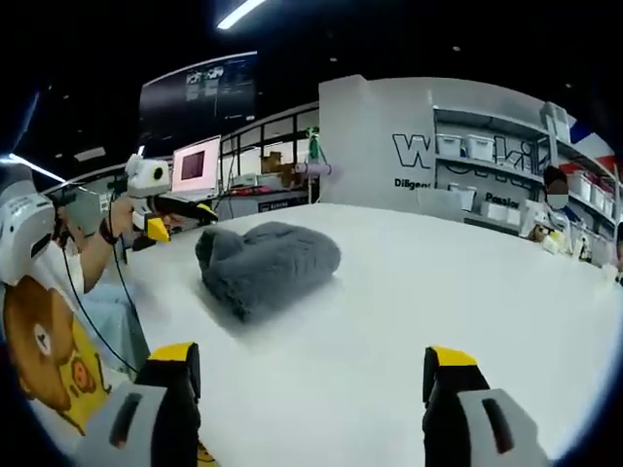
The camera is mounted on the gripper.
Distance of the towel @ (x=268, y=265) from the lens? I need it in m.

about 0.243 meters

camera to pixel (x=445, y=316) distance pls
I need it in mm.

about 232 millimeters

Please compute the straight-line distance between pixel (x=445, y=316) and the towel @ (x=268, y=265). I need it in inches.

about 9.8 inches

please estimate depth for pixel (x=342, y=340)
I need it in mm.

about 213 millimeters

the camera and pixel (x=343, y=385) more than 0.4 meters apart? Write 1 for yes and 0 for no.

0

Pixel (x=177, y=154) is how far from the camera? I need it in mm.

about 758 millimeters

